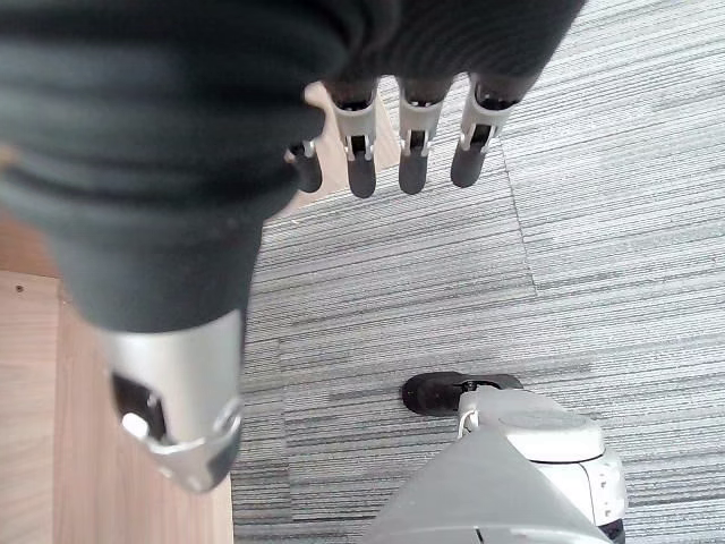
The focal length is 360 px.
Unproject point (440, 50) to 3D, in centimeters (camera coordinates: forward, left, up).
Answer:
(7.3, -1.9, 4.9)

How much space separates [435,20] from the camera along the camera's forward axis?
6.5cm

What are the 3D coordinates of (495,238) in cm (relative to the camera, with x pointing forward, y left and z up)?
(55.8, -23.3, 7.9)

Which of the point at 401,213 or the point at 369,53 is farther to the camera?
the point at 401,213

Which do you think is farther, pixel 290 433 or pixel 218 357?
pixel 290 433

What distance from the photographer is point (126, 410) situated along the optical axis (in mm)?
72

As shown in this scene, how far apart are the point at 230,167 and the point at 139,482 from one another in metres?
0.590

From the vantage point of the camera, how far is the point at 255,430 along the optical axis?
61.0cm

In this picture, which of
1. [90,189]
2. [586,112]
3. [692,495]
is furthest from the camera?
[586,112]

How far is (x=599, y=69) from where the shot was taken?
0.557 m

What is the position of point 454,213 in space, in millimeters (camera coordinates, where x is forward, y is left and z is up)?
(578, -176, 122)

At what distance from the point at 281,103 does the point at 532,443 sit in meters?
0.266

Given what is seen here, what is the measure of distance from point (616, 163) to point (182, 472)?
669 mm

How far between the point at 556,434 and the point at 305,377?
0.417m

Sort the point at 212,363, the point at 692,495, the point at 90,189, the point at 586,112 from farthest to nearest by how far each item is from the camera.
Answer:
the point at 586,112, the point at 692,495, the point at 212,363, the point at 90,189

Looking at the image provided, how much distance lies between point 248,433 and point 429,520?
554 mm

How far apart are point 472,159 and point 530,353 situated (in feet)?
1.456

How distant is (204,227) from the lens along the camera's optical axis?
0.053 meters

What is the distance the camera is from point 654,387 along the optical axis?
1.590 ft

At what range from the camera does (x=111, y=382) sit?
70mm

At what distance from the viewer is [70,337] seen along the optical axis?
1.746ft

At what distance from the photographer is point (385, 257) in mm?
595
